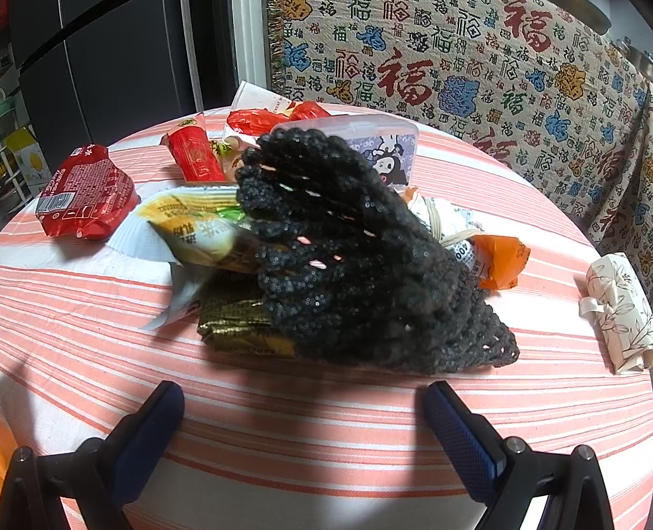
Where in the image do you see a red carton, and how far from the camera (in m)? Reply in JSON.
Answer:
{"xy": [195, 154], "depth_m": 0.174}

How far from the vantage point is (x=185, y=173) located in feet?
0.56

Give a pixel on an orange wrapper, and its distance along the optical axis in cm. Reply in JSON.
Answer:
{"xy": [498, 259], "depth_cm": 12.3}

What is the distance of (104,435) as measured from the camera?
3.14 inches

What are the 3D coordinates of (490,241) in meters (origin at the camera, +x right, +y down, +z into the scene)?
(0.079, -0.013, 0.126)

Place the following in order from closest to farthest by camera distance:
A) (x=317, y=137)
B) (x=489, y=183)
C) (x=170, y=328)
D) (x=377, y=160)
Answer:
(x=317, y=137) < (x=170, y=328) < (x=377, y=160) < (x=489, y=183)

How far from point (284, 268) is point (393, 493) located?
0.09 metres

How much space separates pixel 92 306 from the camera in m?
0.12

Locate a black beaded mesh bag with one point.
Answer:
(356, 263)

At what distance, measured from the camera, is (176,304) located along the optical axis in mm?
100

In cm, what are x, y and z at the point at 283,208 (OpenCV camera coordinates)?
(-1.0, -1.4, 7.0)

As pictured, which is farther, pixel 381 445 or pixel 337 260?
pixel 381 445

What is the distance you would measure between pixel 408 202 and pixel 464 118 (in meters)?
0.57

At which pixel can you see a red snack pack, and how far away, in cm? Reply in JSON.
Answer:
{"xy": [86, 192], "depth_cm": 14.3}

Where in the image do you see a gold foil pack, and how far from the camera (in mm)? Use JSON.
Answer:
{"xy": [237, 320], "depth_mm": 100}

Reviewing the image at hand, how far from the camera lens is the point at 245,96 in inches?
7.93

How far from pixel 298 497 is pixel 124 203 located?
0.20 m

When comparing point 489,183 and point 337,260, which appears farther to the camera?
point 489,183

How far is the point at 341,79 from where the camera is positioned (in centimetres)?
53.9

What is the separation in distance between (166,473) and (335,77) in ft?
2.21

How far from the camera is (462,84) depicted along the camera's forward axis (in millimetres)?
482

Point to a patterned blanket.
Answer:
(474, 64)

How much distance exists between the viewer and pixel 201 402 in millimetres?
99
